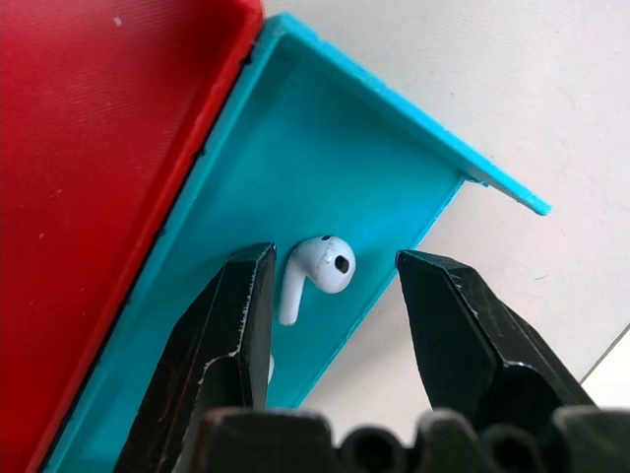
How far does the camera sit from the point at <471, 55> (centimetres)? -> 10.5 cm, roughly.
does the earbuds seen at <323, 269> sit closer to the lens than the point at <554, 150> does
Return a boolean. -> true
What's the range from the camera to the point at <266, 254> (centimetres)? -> It's about 8.7 cm away.
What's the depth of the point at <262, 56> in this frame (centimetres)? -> The camera is 6.4 cm from the point at <262, 56>.
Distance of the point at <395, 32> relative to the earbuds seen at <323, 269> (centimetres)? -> Around 6.2 cm, point to point.
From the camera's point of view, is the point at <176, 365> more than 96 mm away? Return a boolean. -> false
